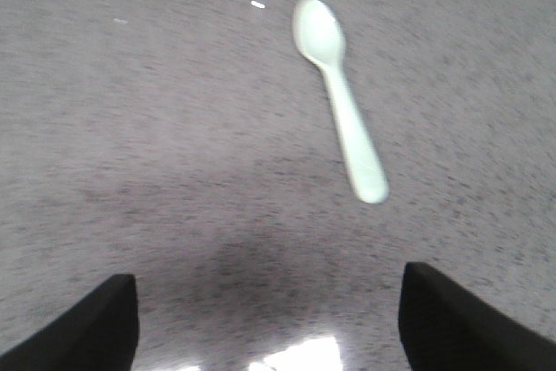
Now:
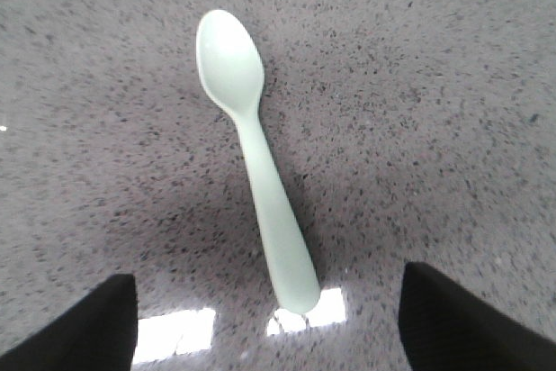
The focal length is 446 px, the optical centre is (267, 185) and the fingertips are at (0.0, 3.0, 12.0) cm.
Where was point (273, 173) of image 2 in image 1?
[354, 103]
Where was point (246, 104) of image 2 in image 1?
[331, 58]
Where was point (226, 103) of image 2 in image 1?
[315, 57]
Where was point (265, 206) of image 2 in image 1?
[349, 127]
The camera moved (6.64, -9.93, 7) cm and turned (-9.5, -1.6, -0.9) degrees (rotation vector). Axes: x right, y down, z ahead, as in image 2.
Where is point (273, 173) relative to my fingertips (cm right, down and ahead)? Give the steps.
In image 1: (354, 103)
Lens distortion: small
With the camera's turn undone = (354, 103) rotated by (9.5, 1.6, 0.9) degrees = (373, 24)
Disparity in y = 24 - 173 = -149 px
Pixels from centre = 24 - 185 = -161 px
Depth = (focal length * move down - pixels from centre * move ahead) / disparity = (446 * (-9.93) - (-161) * 7) / (-149) = (-4428.78 - (-1127)) / (-149) = -3301.78 / (-149) = 22.2 cm
Right of the camera = (x - centre x) * depth / focal length = (273 - 267) * 22.2 / 446 = 0.3 cm
Down from the camera = (y - centre y) * depth / focal length = (173 - 185) * 22.2 / 446 = -0.6 cm
Offset = (right, down, depth) - fingertips = (0.3, -0.6, 22.2) - (0.0, 3.0, 12.0) = (0.3, -3.6, 10.2) cm
Between the fingers? no
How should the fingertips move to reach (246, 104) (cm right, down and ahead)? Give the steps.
In image 1: (331, 58)
Lens distortion: small
With the camera's turn undone = (331, 58) rotated by (9.5, 1.6, 0.9) degrees = (351, -26)
Disparity in y = -26 - 104 = -130 px
Pixels from centre = -26 - 185 = -211 px
Depth = (focal length * move down - pixels from centre * move ahead) / disparity = (446 * (-9.93) - (-211) * 7) / (-130) = (-4428.78 - (-1477)) / (-130) = -2951.78 / (-130) = 22.7 cm
Right of the camera = (x - centre x) * depth / focal length = (246 - 267) * 22.7 / 446 = -1.1 cm
Down from the camera = (y - centre y) * depth / focal length = (104 - 185) * 22.7 / 446 = -4.1 cm
Offset = (right, down, depth) - fingertips = (-1.1, -4.1, 22.7) - (0.0, 3.0, 12.0) = (-1.1, -7.1, 10.7) cm
Between the fingers? no
